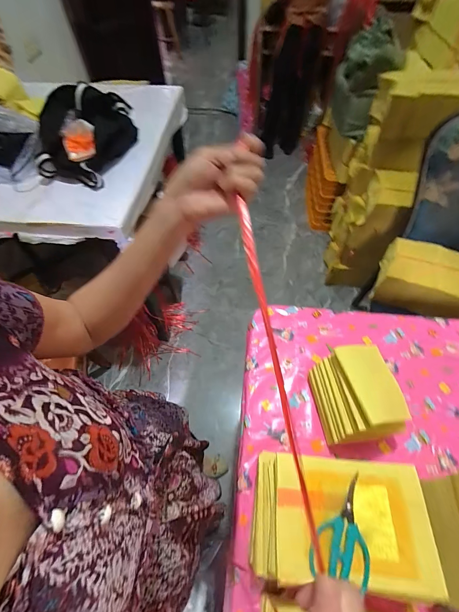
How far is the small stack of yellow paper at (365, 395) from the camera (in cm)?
59.3
